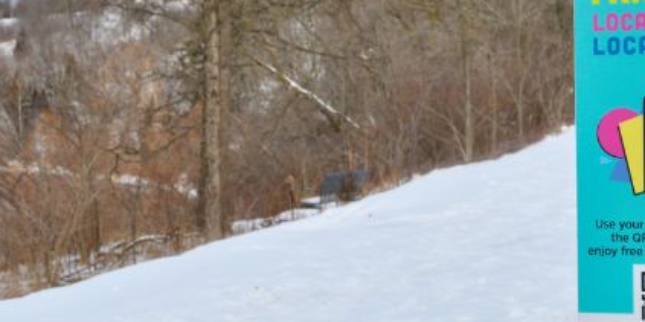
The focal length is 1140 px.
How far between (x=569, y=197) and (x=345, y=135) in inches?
364

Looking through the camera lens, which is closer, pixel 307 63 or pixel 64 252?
pixel 64 252

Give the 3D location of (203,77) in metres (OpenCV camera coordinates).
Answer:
(-1.65, -1.17, 15.97)

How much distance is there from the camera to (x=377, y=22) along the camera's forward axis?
26.9 metres

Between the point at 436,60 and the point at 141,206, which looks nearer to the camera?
the point at 141,206

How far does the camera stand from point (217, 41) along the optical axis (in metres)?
15.3

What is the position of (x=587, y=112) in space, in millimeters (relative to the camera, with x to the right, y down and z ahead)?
(725, -133, 3070)

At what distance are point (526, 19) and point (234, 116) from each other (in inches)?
495

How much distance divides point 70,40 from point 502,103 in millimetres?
9754

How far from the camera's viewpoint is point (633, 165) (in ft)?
9.92

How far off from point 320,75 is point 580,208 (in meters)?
22.7

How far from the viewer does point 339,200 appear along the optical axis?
1902cm

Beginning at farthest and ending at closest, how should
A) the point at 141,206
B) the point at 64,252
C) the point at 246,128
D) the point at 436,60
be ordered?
1. the point at 436,60
2. the point at 246,128
3. the point at 141,206
4. the point at 64,252

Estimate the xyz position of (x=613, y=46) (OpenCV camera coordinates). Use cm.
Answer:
(79, -31, 303)

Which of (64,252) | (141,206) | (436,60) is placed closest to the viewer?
(64,252)

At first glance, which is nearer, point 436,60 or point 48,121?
point 48,121

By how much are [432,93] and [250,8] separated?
26.1 feet

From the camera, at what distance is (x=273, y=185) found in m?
21.6

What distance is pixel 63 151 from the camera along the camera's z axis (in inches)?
651

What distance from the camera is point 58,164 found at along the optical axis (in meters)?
16.3

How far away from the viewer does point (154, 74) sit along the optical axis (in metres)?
17.7

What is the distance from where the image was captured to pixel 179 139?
59.6ft

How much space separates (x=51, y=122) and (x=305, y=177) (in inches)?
216
